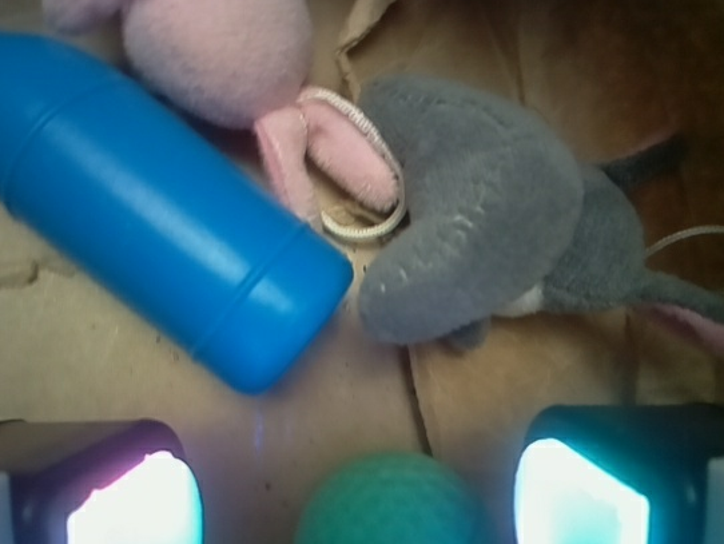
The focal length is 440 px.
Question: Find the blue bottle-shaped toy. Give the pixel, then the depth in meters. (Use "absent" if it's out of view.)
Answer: <135, 194>, 0.068 m

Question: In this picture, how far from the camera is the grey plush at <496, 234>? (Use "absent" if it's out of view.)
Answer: 0.070 m.

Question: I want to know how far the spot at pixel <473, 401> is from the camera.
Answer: 0.104 m.

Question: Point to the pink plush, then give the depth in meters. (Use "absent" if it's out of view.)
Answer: <215, 34>, 0.073 m

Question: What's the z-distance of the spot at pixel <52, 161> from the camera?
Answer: 0.066 m.

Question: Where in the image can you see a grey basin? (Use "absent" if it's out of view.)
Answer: absent

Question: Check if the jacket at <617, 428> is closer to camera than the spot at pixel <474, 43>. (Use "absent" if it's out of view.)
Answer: absent

